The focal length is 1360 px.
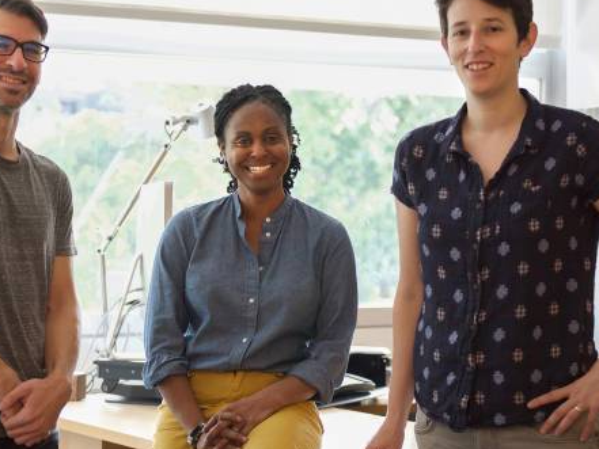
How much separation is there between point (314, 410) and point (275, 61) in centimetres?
210

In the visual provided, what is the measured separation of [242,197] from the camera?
2.86 metres

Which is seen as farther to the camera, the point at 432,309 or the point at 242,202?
the point at 242,202

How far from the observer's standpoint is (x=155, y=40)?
174 inches

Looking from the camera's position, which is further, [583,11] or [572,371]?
[583,11]

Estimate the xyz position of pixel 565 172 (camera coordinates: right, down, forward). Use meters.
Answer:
(0.41, -0.08, 2.13)

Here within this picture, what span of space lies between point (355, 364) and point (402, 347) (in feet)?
5.17

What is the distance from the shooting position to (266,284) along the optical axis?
278 centimetres

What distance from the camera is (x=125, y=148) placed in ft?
14.4

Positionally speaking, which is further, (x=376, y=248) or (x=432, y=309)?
(x=376, y=248)

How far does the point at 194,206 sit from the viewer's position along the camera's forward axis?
2.94m

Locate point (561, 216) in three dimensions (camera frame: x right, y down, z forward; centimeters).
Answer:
(41, -1, 213)

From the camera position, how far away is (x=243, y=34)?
14.9 feet

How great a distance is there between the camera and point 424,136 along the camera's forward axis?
2.32m

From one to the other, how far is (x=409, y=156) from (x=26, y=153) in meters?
0.69

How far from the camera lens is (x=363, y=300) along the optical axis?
15.9ft

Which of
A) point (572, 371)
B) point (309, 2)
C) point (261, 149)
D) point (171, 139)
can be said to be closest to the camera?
point (572, 371)

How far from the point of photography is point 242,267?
2798 mm

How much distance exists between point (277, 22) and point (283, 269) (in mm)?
1893

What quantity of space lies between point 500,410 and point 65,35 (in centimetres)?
253

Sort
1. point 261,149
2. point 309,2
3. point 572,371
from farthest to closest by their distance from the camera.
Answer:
1. point 309,2
2. point 261,149
3. point 572,371

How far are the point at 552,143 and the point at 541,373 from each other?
0.36 m

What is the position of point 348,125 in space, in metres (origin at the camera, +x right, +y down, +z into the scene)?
(0.17, -0.35, 4.86)
